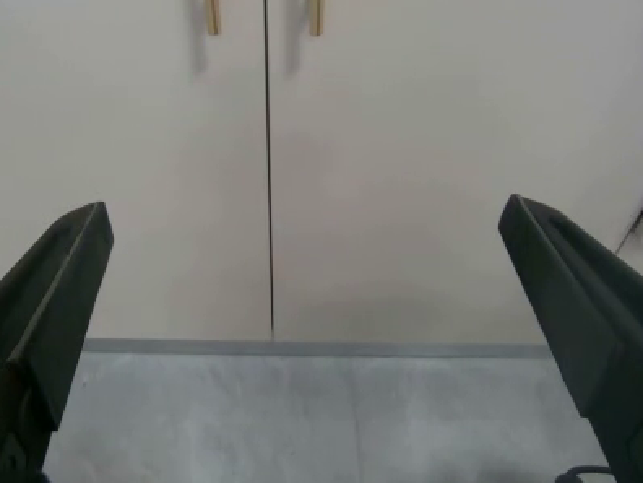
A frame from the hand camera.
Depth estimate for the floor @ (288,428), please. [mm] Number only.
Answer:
751
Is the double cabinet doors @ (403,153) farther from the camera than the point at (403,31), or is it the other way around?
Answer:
double cabinet doors @ (403,153)
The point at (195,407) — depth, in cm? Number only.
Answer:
76.0
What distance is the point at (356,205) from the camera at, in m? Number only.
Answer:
0.564
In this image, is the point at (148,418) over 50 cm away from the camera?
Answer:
Yes.
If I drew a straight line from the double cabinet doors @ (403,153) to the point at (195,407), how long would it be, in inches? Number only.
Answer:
19.2
